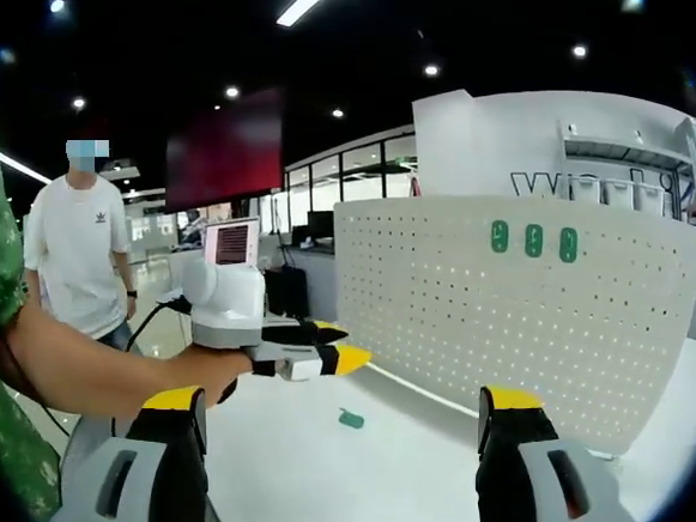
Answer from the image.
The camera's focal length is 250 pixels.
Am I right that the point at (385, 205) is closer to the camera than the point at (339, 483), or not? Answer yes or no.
No
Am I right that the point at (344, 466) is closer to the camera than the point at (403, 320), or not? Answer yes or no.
Yes
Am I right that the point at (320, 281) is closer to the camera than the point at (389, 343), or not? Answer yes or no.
No
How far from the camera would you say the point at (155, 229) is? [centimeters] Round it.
Roughly 457 centimeters
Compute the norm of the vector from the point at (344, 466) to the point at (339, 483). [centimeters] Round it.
Roughly 3 centimeters
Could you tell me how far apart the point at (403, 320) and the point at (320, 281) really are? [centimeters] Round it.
Roughly 211 centimeters
